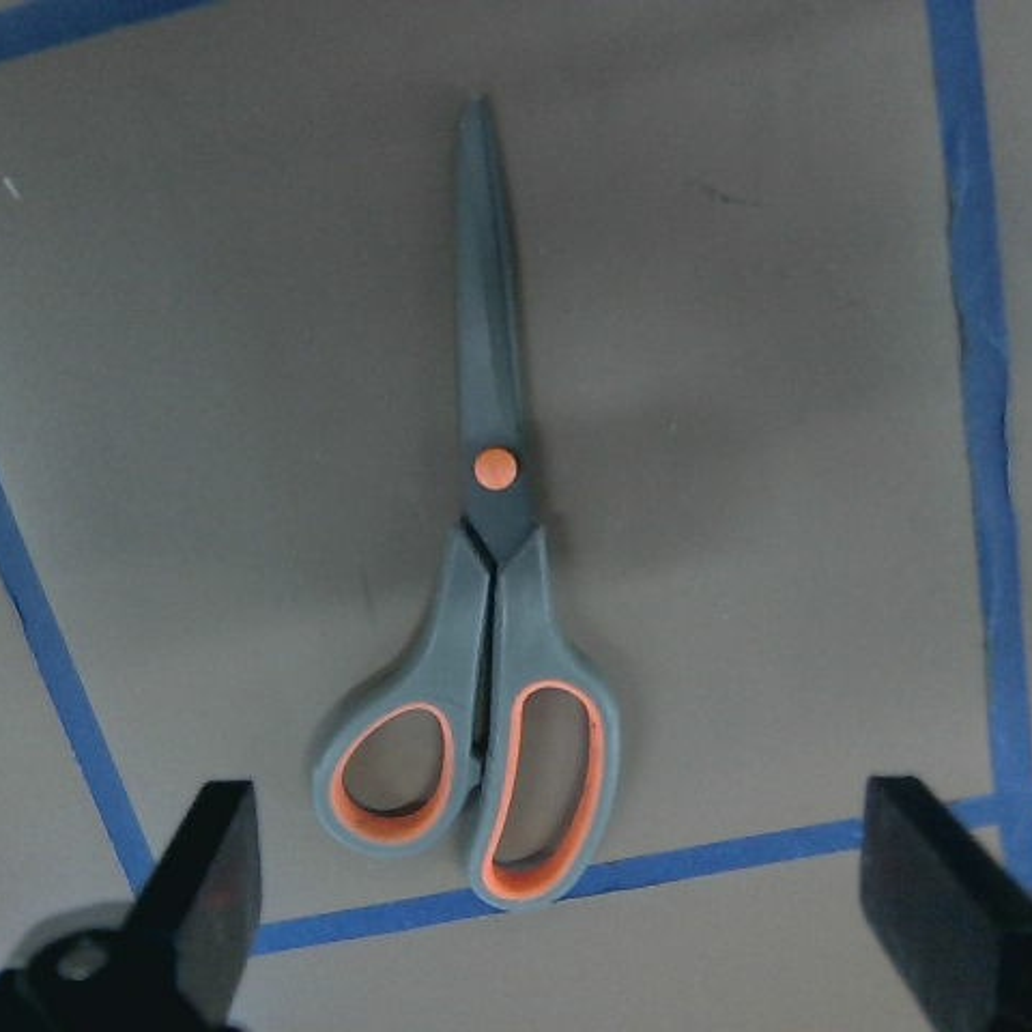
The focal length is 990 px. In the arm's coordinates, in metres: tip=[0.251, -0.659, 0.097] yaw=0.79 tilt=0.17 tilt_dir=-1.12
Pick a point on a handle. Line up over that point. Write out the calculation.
Handle: pixel (536, 661)
Where the gripper would land: (547, 648)
Offset right in the picture ≈ -0.003 m
Offset up in the picture ≈ -0.004 m
Picture right, in the arm's axes = (cos(yaw), sin(yaw)) = (cos(0.79), sin(0.79)) = (0.704, 0.710)
Picture up, in the arm's axes = (-sin(yaw), cos(yaw)) = (-0.710, 0.704)
Move = offset right × picture right + offset up × picture up = -0.003 × (0.704, 0.710) + (-0.004) × (-0.710, 0.704) = (0.001, -0.005) m
Goal = tip + move = (0.251, -0.659) + (0.001, -0.005) = (0.252, -0.664) m
Length of the move = √(0.001² + (-0.005)²) = 0.005 m
Lined up before the move (within 0.02 m)? 0.005 < 0.02, so yes
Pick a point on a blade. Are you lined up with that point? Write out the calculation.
Blade: pixel (486, 295)
Where the gripper would land: (547, 648)
Offset right in the picture ≈ -0.015 m
Offset up in the picture ≈ 0.086 m
Picture right, in the arm's axes = (cos(yaw), sin(yaw)) = (cos(0.79), sin(0.79)) = (0.704, 0.710)
Picture up, in the arm's axes = (-sin(yaw), cos(yaw)) = (-0.710, 0.704)
Move = offset right × picture right + offset up × picture up = -0.015 × (0.704, 0.710) + 0.086 × (-0.710, 0.704) = (-0.072, 0.050) m
Goal = tip + move = (0.251, -0.659) + (-0.072, 0.050) = (0.179, -0.609) m
Length of the move = √((-0.072)² + 0.050²) = 0.088 m
Lined up (within 0.02 m)? 0.088 ≥ 0.02, so no
